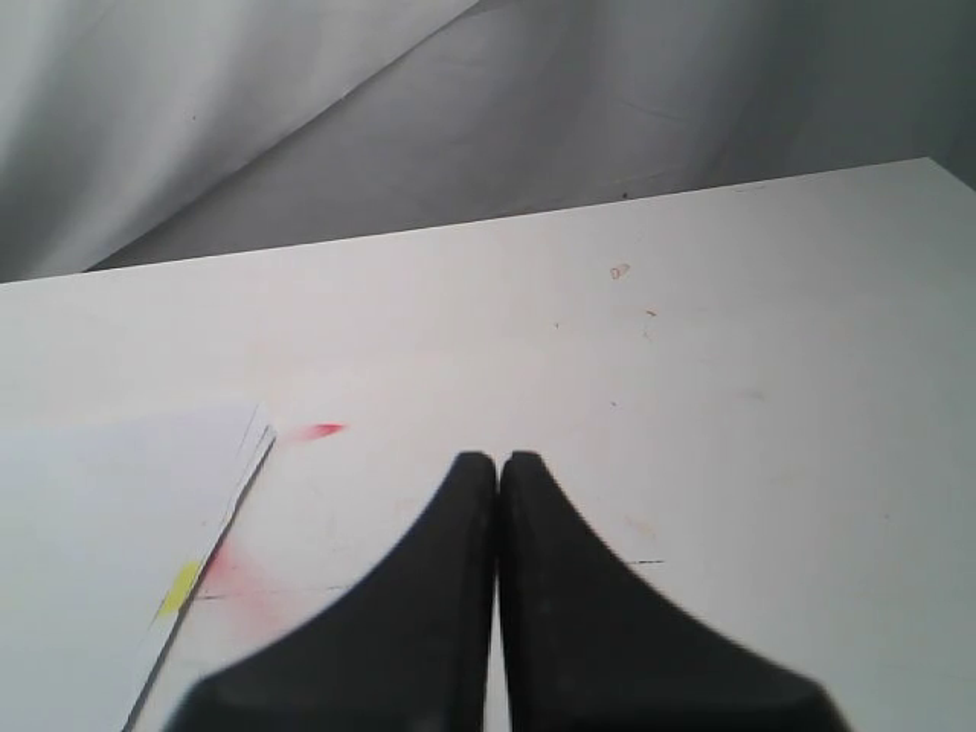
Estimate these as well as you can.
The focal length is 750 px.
Question: What is the separation between the fingertips and the paper located at (116, 511)? Answer in cm. Format: JSON
Answer: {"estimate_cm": 36.7}

